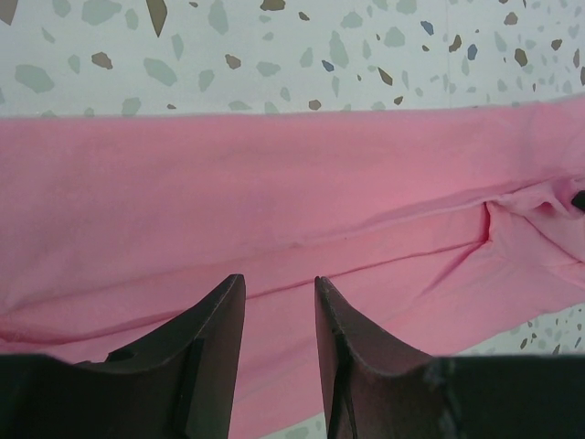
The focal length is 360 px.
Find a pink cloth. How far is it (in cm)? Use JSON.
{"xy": [437, 217], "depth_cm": 32.6}
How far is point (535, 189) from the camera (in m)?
0.36
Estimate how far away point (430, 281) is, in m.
0.33
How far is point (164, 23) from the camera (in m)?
0.22
